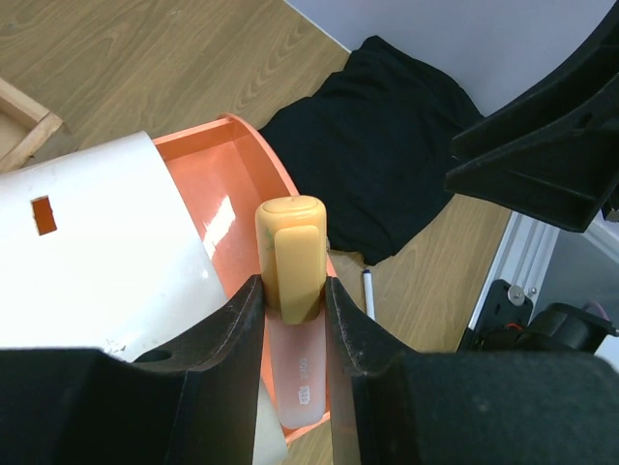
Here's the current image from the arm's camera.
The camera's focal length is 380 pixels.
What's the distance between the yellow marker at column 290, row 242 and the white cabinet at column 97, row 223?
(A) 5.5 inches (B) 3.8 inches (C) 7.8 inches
B
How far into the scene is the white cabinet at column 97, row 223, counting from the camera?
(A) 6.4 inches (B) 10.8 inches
A
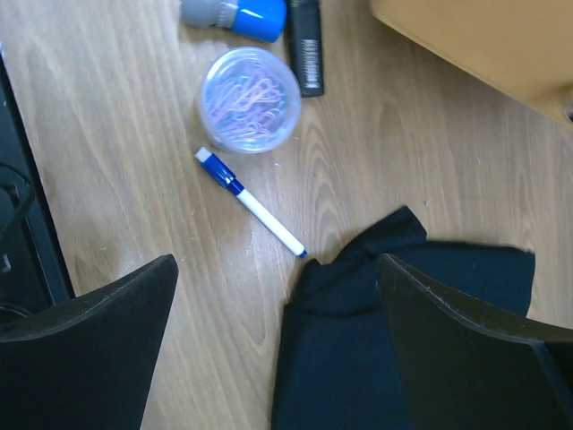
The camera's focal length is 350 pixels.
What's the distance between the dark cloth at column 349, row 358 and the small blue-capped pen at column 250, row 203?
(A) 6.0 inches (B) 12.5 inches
A
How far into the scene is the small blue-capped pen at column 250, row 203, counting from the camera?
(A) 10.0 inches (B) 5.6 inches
A
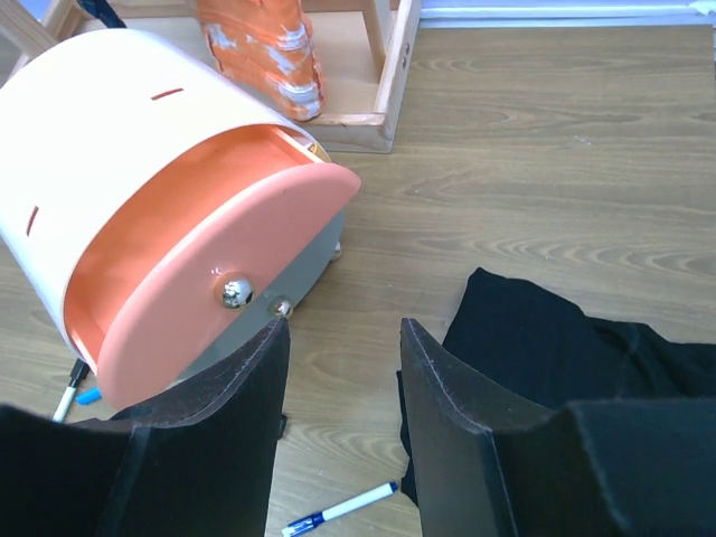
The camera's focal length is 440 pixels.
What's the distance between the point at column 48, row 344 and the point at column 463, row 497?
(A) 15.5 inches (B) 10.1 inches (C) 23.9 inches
C
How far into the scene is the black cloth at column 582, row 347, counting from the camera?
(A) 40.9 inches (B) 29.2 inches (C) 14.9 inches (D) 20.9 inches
C
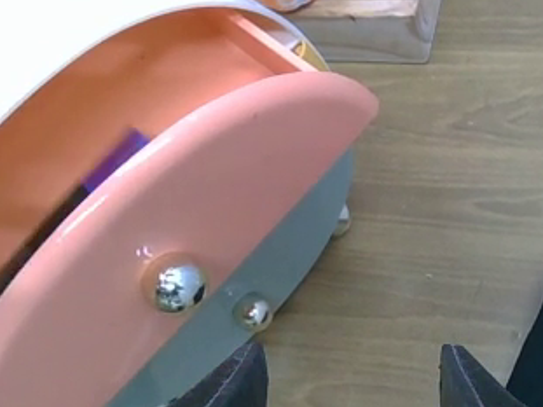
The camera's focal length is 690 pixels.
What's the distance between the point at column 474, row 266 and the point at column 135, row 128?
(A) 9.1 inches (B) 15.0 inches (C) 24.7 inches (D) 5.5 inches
A
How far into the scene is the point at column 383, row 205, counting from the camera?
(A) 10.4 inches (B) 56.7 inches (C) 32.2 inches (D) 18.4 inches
D
